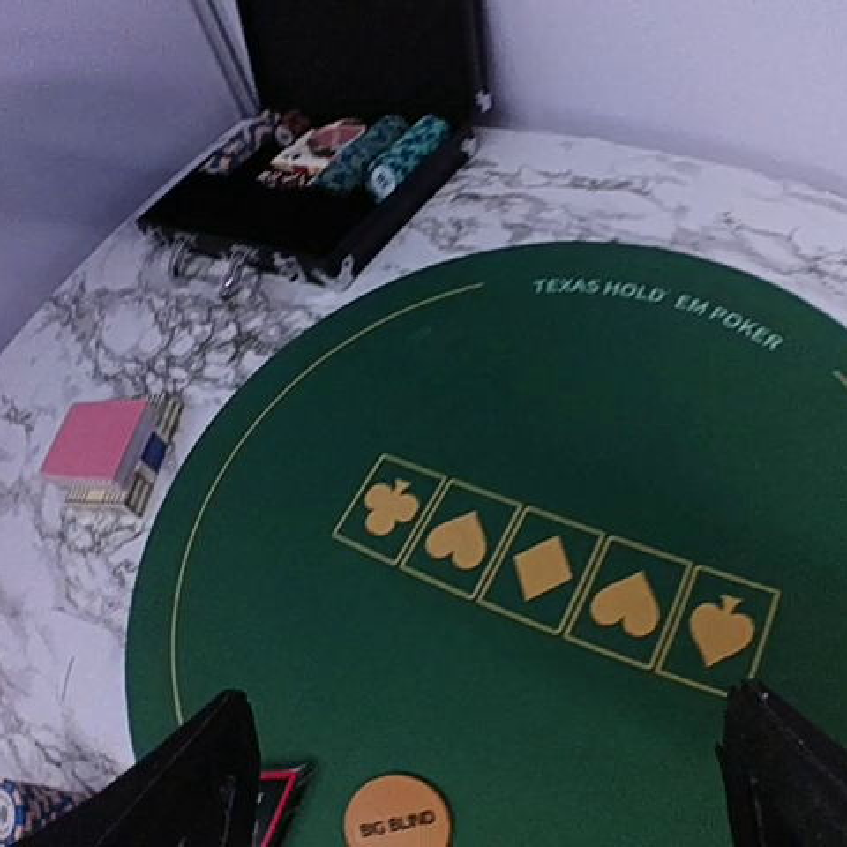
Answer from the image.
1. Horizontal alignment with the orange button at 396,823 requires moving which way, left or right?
left
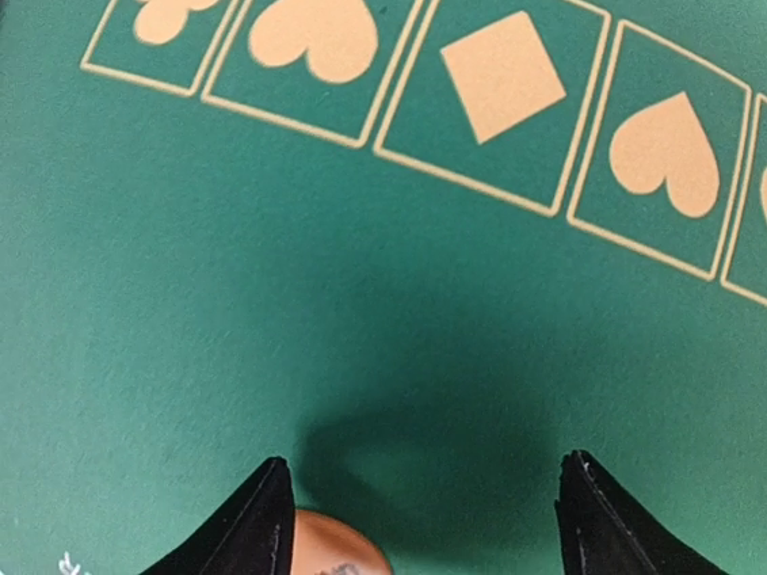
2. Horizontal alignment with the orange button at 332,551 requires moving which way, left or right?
left
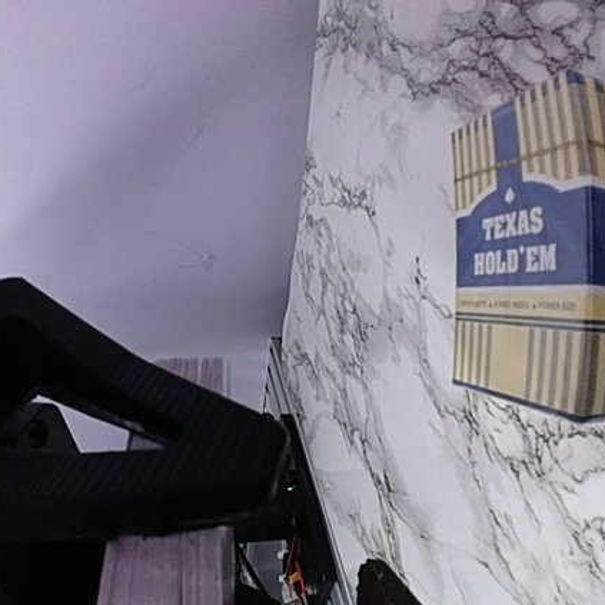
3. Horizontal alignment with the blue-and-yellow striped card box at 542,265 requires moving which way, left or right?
right
